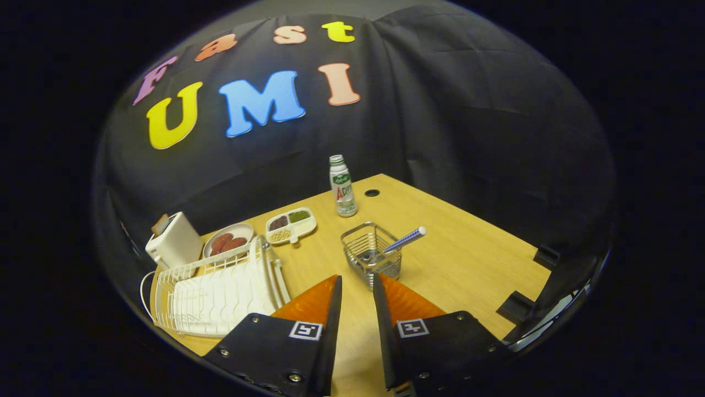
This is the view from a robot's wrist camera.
| estimated depth of the white plate at pixel (244, 232) | 51 centimetres |
| nearer to lens (the spoon at pixel (405, 240) / the bottle at pixel (342, 186)) | The spoon |
| the divided tray at pixel (291, 225) distance from viewpoint | 52 centimetres |
| lens-to-wooden table at pixel (468, 259) distance | 30 centimetres |
| measured distance the white plate at pixel (244, 232) to the wooden table at pixel (468, 259) | 63 centimetres |
| nearer the camera, the surface at (459, 285) or the surface at (213, 225) | The surface at (459, 285) |
